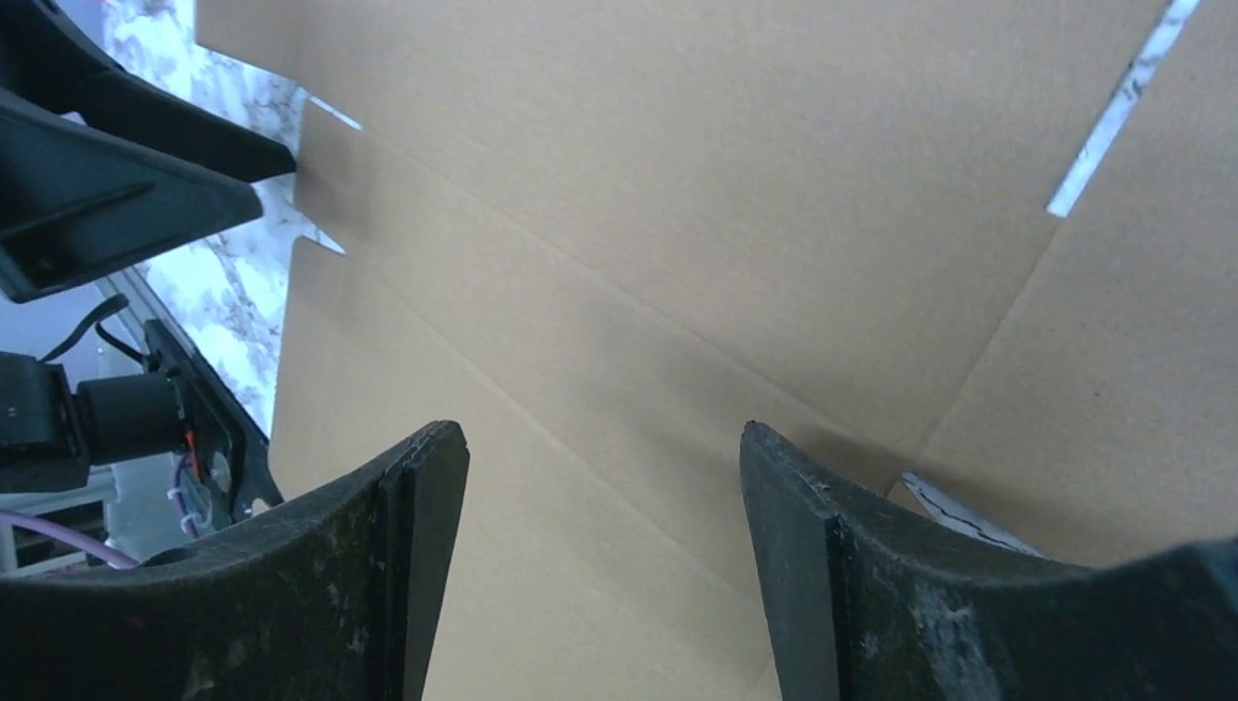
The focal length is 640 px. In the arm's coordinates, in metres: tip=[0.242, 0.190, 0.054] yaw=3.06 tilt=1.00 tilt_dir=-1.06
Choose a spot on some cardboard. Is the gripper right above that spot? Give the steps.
Cardboard: pixel (681, 208)
Spot straight below the gripper: (698, 409)
Offset right in the image ~ -0.005 m
Offset up in the image ~ 0.056 m
Image right, in the arm's axes = (cos(yaw), sin(yaw)) = (cos(3.06), sin(3.06)) = (-0.997, 0.082)
Image up, in the arm's axes = (-sin(yaw), cos(yaw)) = (-0.082, -0.997)
Move = offset right * image right + offset up * image up = -0.005 * (-0.997, 0.082) + 0.056 * (-0.082, -0.997) = (0.000, -0.056) m
Target = tip + move = (0.242, 0.190) + (0.000, -0.056) = (0.242, 0.134) m
Length of the move = sqrt(0.000**2 + (-0.056)**2) = 0.056 m
Lined up (within 0.02 m)? 0.056 >= 0.02, so no
